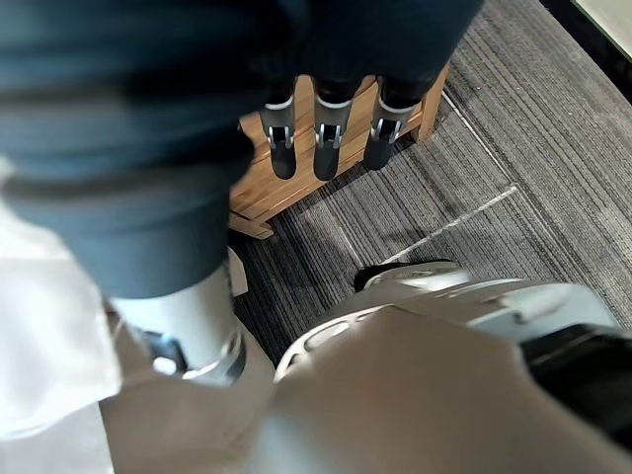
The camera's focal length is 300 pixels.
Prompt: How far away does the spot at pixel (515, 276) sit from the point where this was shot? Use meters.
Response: Approximately 0.512m.

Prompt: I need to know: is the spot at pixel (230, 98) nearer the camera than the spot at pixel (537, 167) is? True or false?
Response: True

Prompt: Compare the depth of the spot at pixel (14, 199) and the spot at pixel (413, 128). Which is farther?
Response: My answer is the spot at pixel (413, 128).

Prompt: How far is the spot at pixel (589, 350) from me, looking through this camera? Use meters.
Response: The spot at pixel (589, 350) sits about 0.131m away.

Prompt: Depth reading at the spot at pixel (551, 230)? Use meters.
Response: Roughly 0.507m.

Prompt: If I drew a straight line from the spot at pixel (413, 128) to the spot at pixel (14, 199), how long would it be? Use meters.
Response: It comes to 0.586m.

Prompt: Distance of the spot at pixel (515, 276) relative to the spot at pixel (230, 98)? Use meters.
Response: That's roughly 0.598m.

